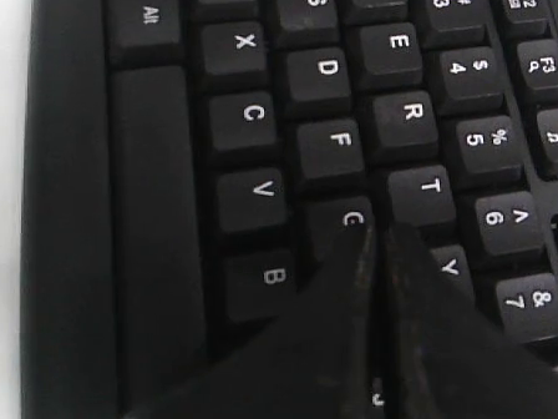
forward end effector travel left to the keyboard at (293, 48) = 0.049 m
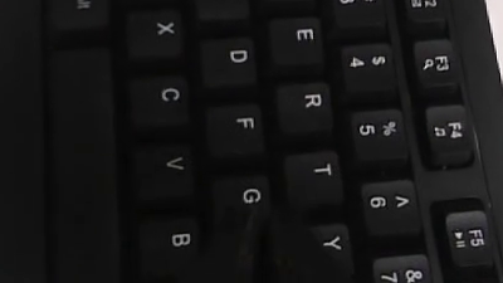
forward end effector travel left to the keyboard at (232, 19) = 0.066 m
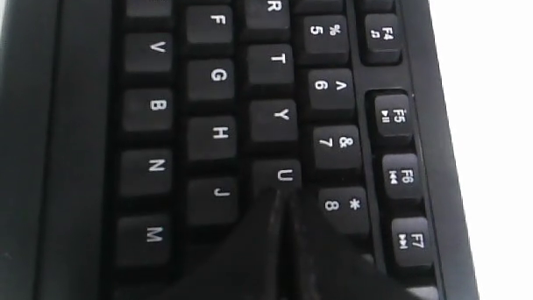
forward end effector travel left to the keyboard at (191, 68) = 0.032 m
